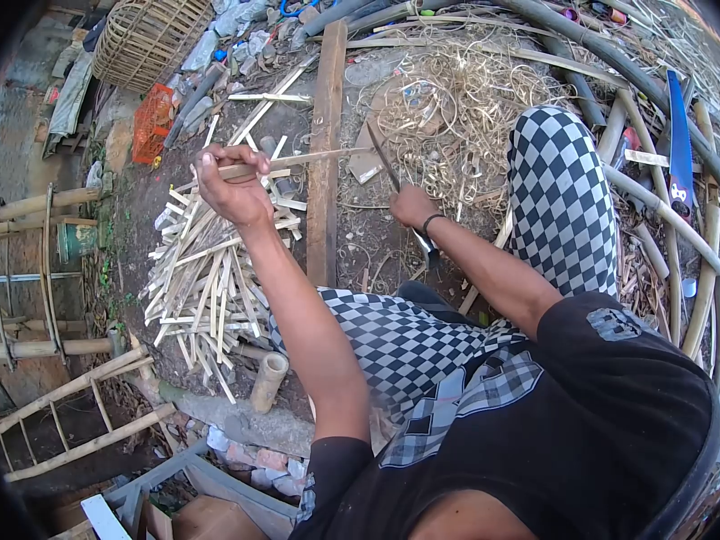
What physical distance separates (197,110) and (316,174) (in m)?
0.820

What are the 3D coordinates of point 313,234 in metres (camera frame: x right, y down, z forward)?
(-0.122, -0.092, 0.720)

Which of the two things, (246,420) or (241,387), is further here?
(241,387)

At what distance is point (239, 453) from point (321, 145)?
1182 millimetres

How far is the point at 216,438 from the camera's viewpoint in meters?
0.883

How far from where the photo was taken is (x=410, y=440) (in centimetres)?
24.8

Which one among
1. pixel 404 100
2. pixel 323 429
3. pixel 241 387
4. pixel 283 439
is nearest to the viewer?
pixel 323 429

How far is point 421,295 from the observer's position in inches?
26.16

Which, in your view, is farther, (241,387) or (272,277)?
(241,387)

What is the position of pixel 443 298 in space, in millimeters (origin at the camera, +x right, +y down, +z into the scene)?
(204, 71, 658)

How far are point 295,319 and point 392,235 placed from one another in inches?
16.79

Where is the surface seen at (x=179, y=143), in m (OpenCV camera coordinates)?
(-0.898, -0.614, 1.046)

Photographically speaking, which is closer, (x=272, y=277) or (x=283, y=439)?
(x=272, y=277)

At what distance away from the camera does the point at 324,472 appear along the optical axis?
256mm

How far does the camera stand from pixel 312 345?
1.122 feet

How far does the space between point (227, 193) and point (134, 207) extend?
1432 mm

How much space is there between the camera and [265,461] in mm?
816

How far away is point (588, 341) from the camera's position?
183 millimetres

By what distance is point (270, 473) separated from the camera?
0.849m

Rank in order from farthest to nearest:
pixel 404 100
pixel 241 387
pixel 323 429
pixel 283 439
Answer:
pixel 241 387 > pixel 283 439 > pixel 404 100 > pixel 323 429

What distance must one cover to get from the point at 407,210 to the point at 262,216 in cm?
27.0

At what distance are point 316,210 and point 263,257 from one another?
0.414m

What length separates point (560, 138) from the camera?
9.01 inches
